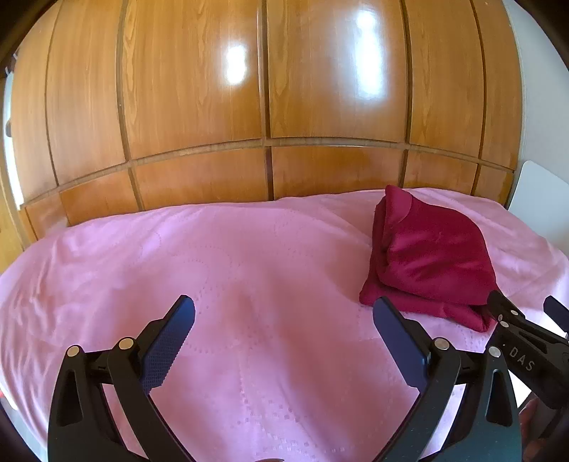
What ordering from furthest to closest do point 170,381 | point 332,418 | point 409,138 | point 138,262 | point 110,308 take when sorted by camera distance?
point 409,138 → point 138,262 → point 110,308 → point 170,381 → point 332,418

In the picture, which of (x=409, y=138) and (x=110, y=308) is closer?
(x=110, y=308)

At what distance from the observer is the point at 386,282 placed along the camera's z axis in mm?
228

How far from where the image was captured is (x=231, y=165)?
1.620 ft

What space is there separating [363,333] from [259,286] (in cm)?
13.4

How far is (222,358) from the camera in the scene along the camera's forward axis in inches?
7.19

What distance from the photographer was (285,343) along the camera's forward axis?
0.198 meters

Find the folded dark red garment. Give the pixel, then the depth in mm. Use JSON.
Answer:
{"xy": [430, 259], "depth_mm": 224}

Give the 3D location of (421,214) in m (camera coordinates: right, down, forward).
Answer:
(0.215, -0.035, 0.296)

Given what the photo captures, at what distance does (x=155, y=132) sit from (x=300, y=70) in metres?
0.364

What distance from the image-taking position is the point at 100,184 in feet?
1.479

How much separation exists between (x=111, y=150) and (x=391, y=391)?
0.708m

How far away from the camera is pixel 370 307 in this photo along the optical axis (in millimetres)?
231

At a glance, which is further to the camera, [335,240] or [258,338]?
[335,240]

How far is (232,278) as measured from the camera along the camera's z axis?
28.0 cm

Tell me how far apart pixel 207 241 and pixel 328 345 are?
0.828 feet

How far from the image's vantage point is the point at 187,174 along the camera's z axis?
48.8 centimetres

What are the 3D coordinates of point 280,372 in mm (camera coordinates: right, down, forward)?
(-3, 122, 171)
